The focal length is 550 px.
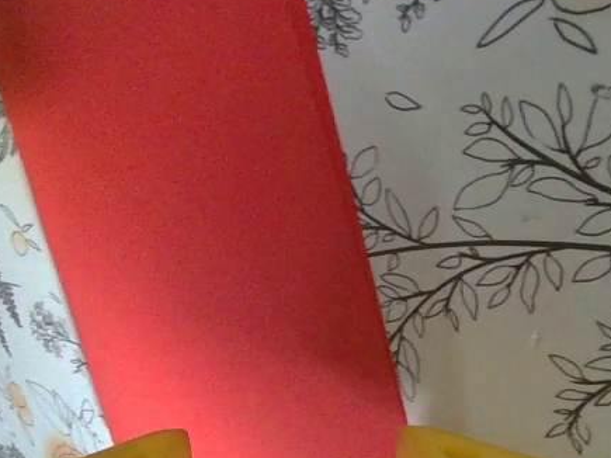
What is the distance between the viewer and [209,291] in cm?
11.8

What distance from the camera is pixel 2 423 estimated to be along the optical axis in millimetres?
212

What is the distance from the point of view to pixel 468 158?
8.0 cm

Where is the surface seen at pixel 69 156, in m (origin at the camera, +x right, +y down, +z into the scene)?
(-0.060, -0.018, 0.137)

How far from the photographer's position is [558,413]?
3.19 inches

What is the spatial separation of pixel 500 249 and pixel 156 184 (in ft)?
0.243

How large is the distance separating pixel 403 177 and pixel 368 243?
0.013m

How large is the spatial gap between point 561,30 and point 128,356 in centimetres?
12.3

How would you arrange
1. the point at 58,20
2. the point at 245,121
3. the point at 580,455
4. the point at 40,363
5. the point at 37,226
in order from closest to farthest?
the point at 580,455, the point at 245,121, the point at 58,20, the point at 37,226, the point at 40,363

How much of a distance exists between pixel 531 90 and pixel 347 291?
44 millimetres

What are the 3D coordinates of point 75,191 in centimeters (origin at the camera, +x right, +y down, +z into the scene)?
(-5.9, -1.0, 14.0)

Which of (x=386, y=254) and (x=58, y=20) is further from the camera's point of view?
(x=58, y=20)

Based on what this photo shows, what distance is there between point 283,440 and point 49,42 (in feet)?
0.352

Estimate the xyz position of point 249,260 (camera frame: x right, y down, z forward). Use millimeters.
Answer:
(-11, 6, 109)

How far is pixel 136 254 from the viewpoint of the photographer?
131mm

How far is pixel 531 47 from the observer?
0.072 m

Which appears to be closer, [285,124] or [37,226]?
[285,124]

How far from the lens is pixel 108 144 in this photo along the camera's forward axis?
0.126 metres

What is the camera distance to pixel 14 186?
0.158m

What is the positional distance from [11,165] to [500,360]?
0.461 ft

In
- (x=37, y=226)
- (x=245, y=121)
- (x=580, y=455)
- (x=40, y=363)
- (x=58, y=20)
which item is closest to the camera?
(x=580, y=455)

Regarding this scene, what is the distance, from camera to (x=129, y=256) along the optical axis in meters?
0.132
